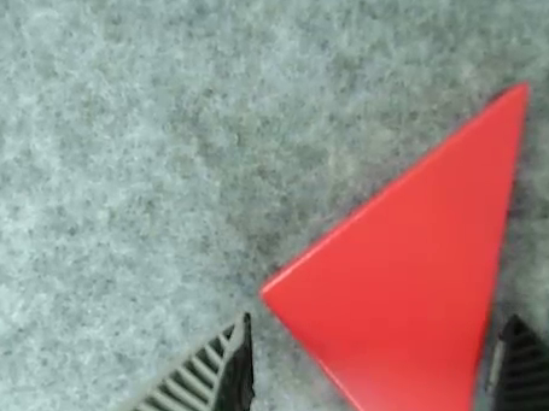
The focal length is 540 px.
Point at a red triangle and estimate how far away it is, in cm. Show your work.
Pixel: (387, 299)
Edge pixels: (291, 263), (489, 299)
Apparent size = sqrt((489 - 291)^2 + (299 - 263)^2) = 201 px
True size ≈ 4.2 cm
Distance = focal length * true size / apparent size = 540 * 4.2 / 201 = 11.3 cm
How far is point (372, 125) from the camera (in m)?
0.116
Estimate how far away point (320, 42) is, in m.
0.113
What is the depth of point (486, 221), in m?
0.109
